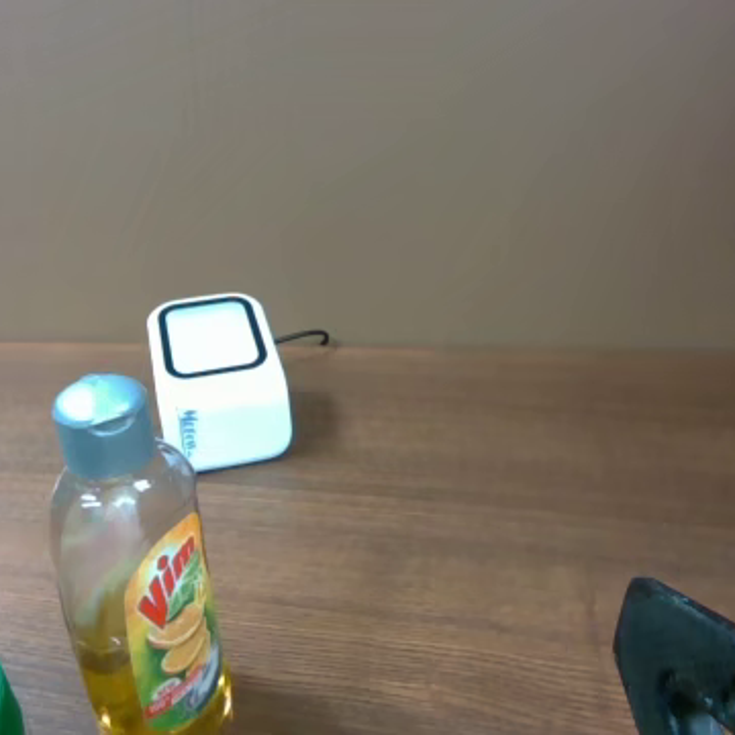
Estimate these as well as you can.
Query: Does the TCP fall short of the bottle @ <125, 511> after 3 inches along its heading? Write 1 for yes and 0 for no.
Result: 1
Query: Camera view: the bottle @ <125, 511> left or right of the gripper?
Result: Looks like left.
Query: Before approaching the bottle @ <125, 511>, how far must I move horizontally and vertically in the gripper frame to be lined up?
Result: It's 2.4 inches to the left and 2.7 inches down.
